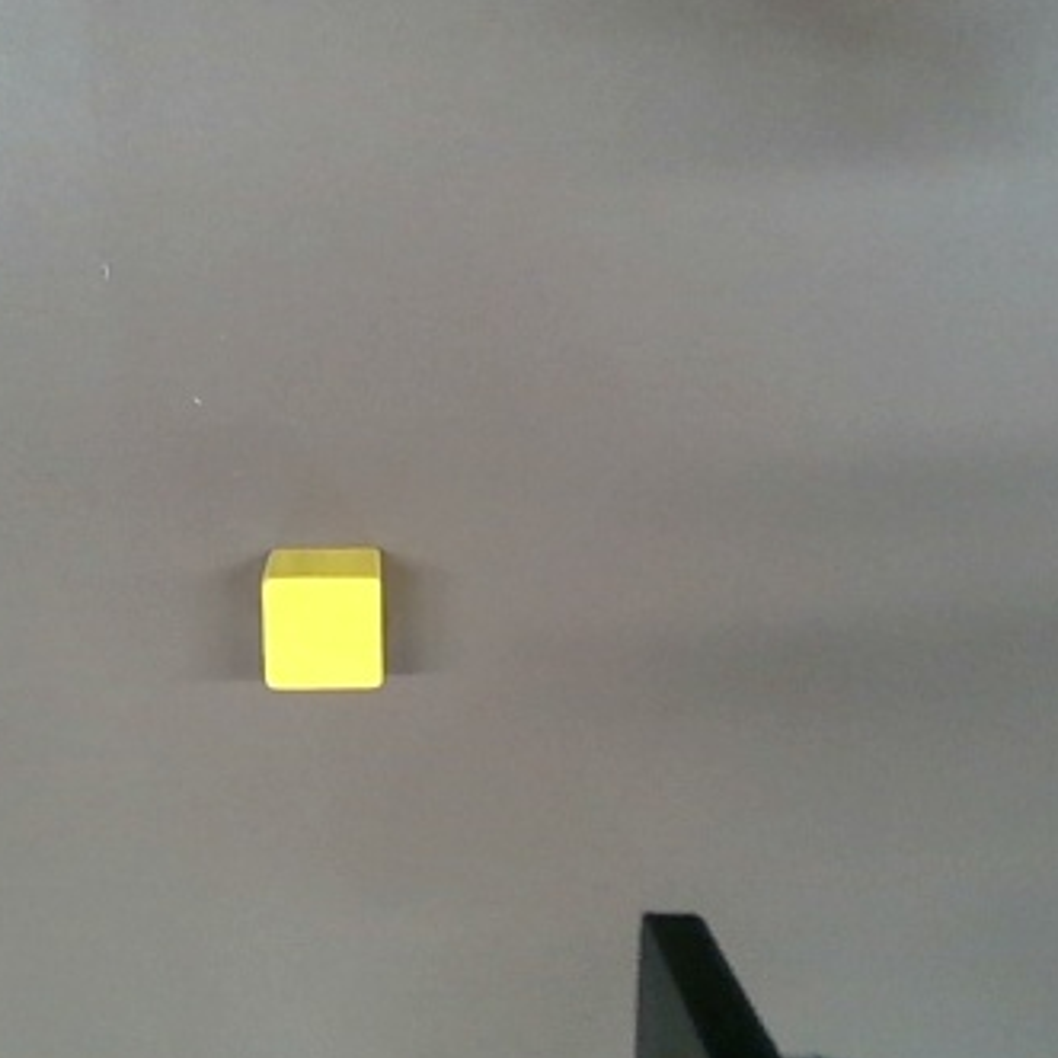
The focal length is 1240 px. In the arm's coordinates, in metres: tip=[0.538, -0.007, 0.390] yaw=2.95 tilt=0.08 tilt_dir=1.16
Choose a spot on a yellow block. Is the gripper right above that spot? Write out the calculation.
Yellow block: pixel (321, 592)
Going straight down, the gripper lands at: (350, 454)
Offset right in the image ≈ -0.013 m
Offset up in the image ≈ -0.050 m
Image right, in the arm's axes = (cos(yaw), sin(yaw)) = (cos(2.95), sin(2.95)) = (-0.982, 0.190)
Image up, in the arm's axes = (-sin(yaw), cos(yaw)) = (-0.190, -0.982)
Move = offset right * image right + offset up * image up = -0.013 * (-0.982, 0.190) + (-0.050) * (-0.190, -0.982) = (0.022, 0.047) m
New position = tip + move = (0.538, -0.007) + (0.022, 0.047) = (0.560, 0.040) m
Distance to move = sqrt(0.022^2 + 0.047^2) = 0.052 m
Lined up (within 0.02 m)? 0.052 >= 0.02, so no
